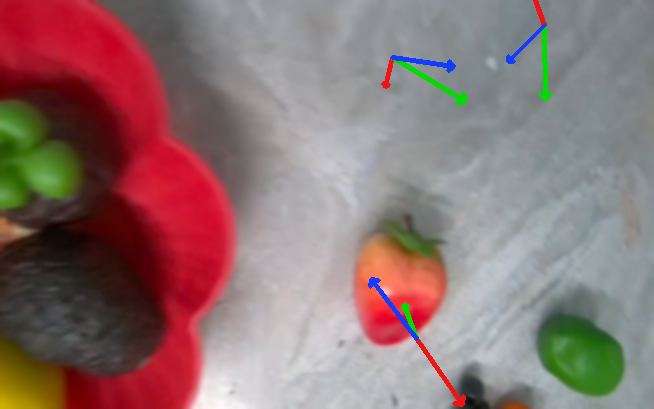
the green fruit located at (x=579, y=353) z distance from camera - 255 mm.
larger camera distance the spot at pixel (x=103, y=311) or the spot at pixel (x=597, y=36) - The spot at pixel (x=597, y=36).
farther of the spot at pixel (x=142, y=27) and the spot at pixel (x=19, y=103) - The spot at pixel (x=142, y=27).
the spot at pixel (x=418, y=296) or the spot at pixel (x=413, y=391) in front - The spot at pixel (x=418, y=296).
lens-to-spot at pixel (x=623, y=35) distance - 299 mm.
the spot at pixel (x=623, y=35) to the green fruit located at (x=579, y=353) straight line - 230 mm.
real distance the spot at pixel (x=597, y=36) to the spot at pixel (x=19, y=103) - 362 mm.
